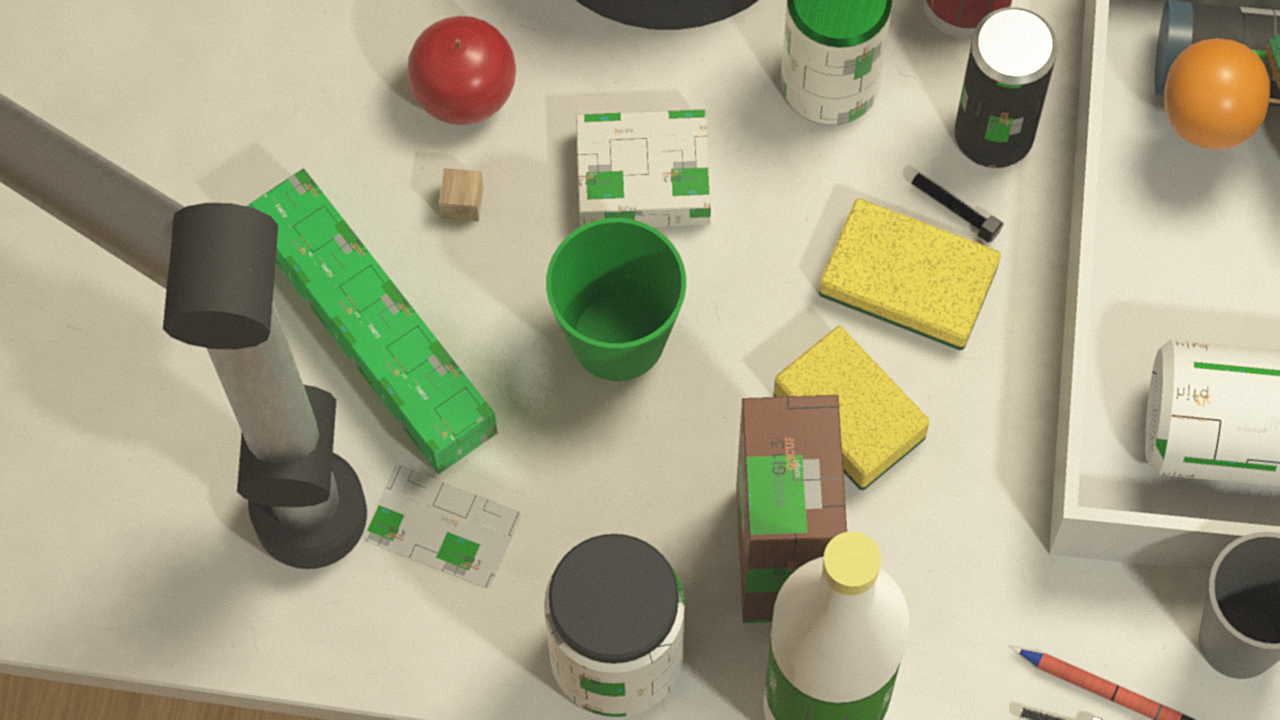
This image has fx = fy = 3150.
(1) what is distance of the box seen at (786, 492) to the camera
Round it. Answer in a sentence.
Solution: From the viewpoint of this photo, the box seen at (786, 492) is 1.8 meters away.
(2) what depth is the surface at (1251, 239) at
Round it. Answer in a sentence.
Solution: From the viewpoint of this photo, the surface at (1251, 239) is 2.0 meters away.
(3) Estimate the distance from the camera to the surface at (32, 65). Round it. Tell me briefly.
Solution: The scene depth at the surface at (32, 65) is 2.1 meters.
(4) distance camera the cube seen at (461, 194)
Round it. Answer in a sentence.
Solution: Relative to the camera, the cube seen at (461, 194) sits at a depth of 2.0 meters.
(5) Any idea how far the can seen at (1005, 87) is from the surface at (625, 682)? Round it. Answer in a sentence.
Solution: As the crow flies, the can seen at (1005, 87) to the surface at (625, 682) is 0.4 meters.
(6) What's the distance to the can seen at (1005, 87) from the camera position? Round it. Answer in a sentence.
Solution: Seen from the camera, the can seen at (1005, 87) lies at a depth of 1.9 meters.
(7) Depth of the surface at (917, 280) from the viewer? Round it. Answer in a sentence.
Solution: The camera sees the surface at (917, 280) at a depth of 2.0 meters.
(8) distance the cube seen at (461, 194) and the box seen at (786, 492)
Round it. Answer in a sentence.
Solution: In the real scene, the cube seen at (461, 194) and the box seen at (786, 492) are separated by 0.4 meters, point to point.
